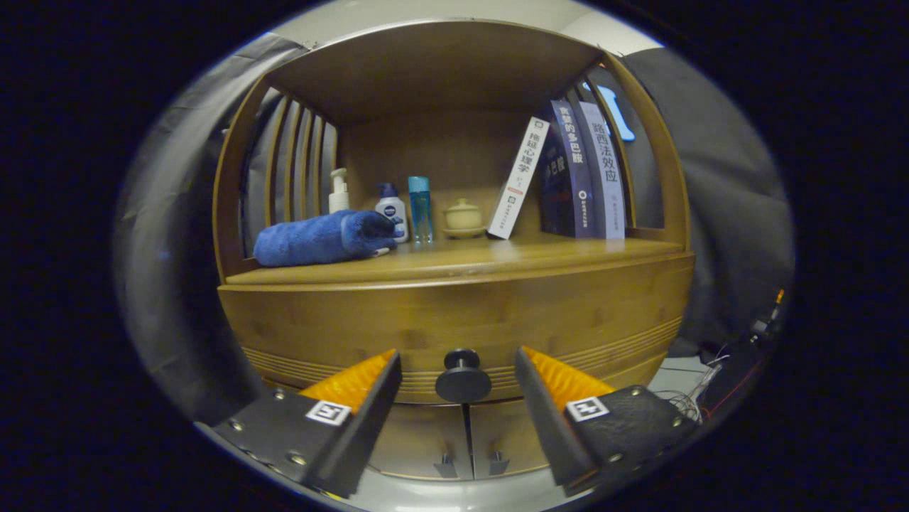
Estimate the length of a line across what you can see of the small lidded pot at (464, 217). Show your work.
Real span ≈ 7.0 cm
Edge pixels: (444, 218), (483, 218)
Span in the image = 483 - 444 = 39 px
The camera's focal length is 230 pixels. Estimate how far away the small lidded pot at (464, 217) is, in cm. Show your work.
Distance from the camera = focal length * real span / span in the image = 230 * 7.0 / 39 = 41.3 cm
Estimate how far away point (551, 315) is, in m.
0.17
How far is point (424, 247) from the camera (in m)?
0.32
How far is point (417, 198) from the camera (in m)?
0.41
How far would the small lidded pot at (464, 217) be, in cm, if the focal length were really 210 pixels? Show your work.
Distance from the camera = focal length * real span / span in the image = 210 * 7.0 / 39 = 37.7 cm
